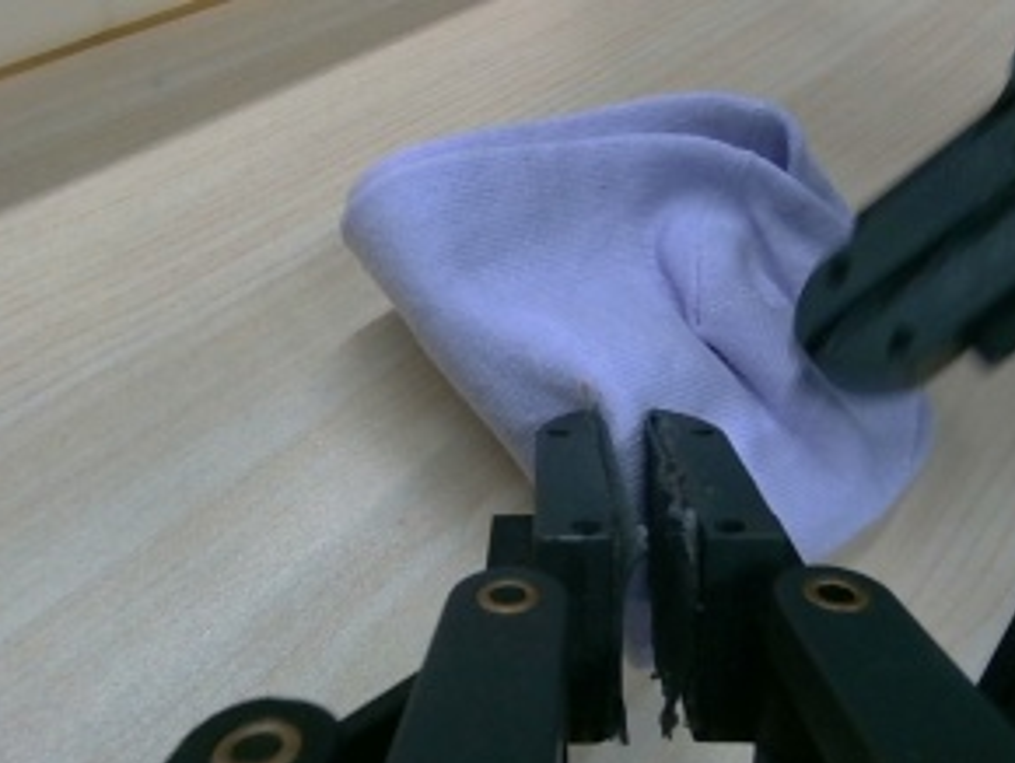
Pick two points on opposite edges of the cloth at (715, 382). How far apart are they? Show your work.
Real size ~ 8.3 cm
Edge pixels: (528, 123), (834, 546)
Apparent size = sqrt((834 - 528)**2 + (546 - 123)**2) = 522 px
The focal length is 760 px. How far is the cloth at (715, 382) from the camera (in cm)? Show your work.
Depth = focal length * real size / apparent size = 760 * 8.3 / 522 = 12.1 cm
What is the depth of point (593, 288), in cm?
11.9
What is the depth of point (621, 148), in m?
0.122
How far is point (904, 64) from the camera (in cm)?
23.4
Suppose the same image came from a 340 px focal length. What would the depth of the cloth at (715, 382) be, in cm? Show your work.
Depth = focal length * real size / apparent size = 340 * 8.3 / 522 = 5.4 cm
